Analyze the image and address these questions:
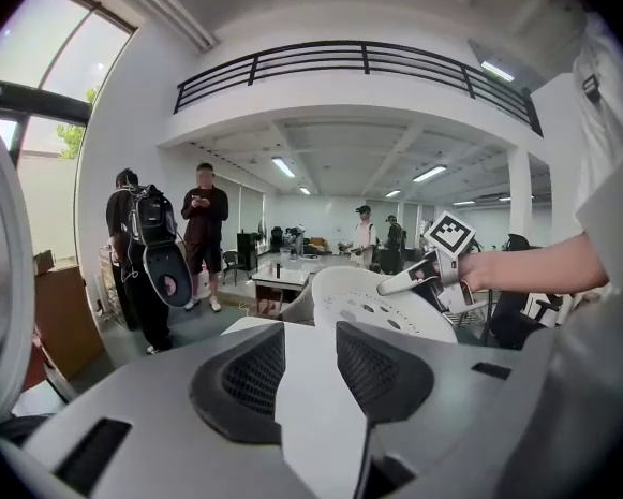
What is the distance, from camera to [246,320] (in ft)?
1.84

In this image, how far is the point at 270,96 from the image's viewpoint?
1.34 meters

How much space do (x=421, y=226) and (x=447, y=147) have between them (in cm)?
333.2

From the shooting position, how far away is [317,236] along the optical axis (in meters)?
5.24

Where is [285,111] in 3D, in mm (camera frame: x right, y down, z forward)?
(-274, -1496, 1404)

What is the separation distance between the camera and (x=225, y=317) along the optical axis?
1.71 meters

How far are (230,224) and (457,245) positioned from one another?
15.234ft

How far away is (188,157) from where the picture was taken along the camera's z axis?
7.622 feet

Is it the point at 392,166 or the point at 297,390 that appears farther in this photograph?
the point at 392,166

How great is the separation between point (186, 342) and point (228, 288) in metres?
1.95

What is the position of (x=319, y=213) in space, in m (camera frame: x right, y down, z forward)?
(0.241, -1.173, 5.104)

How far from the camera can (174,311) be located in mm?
1573

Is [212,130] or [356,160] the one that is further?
[356,160]

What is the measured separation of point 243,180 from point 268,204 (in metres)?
1.21

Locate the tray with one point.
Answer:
(368, 297)

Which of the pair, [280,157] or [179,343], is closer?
[179,343]

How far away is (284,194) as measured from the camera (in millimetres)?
5152

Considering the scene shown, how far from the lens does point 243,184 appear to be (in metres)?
4.31
